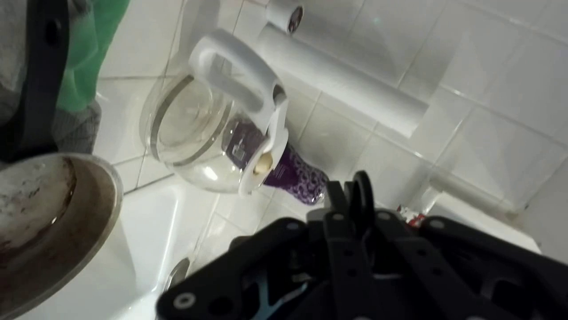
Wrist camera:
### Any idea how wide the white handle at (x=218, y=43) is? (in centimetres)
5.5

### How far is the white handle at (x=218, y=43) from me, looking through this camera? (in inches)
13.5

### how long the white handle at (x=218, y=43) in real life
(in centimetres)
10.8

